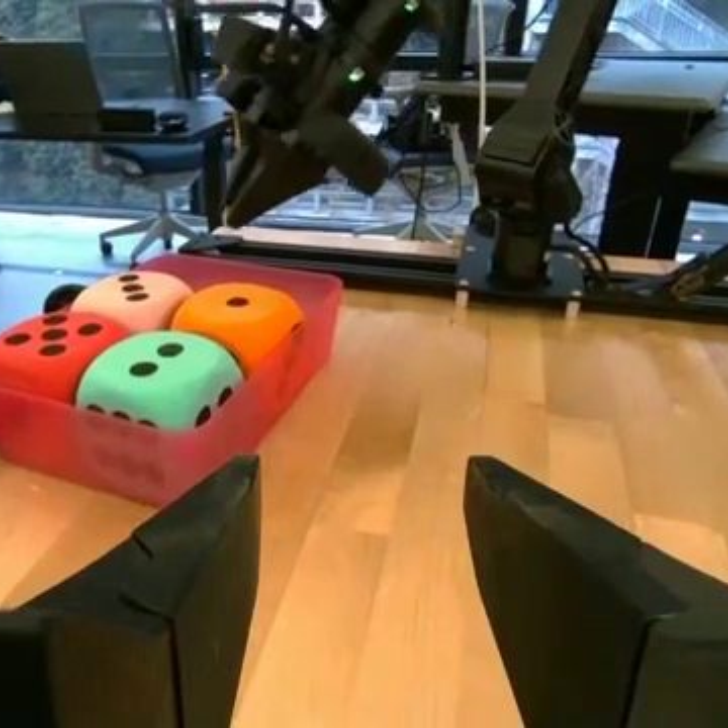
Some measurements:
<question>How far apart are the fingertips and the green die at <162, 377>? [millimeters] Roughly is fine. Write numbers in words.</question>
<answer>Two hundred ninety-one millimetres</answer>
<question>Compute the distance between the fingertips and the orange die at <243, 314>. [millimeters] Roughly is fine. Write numbers in words.</question>
<answer>Three hundred sixty-eight millimetres</answer>
